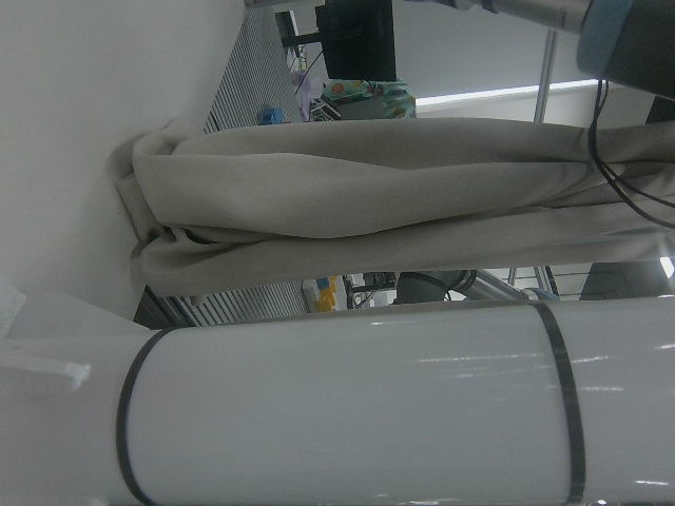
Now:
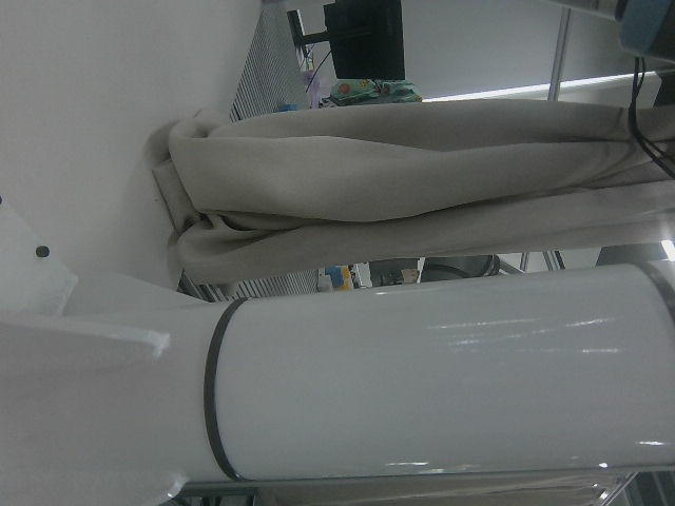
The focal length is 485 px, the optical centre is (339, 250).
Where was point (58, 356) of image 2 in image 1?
out of view
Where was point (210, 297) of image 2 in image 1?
[179, 308]
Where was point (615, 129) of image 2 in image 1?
[575, 149]
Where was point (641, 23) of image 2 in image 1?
[597, 48]
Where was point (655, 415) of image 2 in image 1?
[536, 462]
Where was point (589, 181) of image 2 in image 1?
[547, 201]
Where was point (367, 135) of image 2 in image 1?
[330, 151]
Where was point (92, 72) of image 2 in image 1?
[50, 91]
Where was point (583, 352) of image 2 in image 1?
[471, 397]
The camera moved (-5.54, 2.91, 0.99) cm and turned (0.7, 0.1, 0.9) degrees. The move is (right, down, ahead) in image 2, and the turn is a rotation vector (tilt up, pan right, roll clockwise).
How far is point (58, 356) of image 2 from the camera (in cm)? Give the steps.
Same point in image 1: out of view, so can't triangulate
Estimated depth ≈ 30.7 cm
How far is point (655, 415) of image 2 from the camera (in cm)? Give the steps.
Same point in image 1: (536, 462)
Lens distortion: small
Corrected for the turn = (536, 462) rotated by (-0.7, -0.1, -0.9) degrees = (539, 466)
Shift in x = 539 − 655 = -116 px
Pixels from centre = 539 − 339 = 200 px
Depth = (focal length × move right − pixels from centre × move ahead) / shift = (485 × (-5.54) − 200 × 0.99) / (-116) = (-2686.9 − 198) / (-116) = -2884.9 / (-116) = 24.9 cm
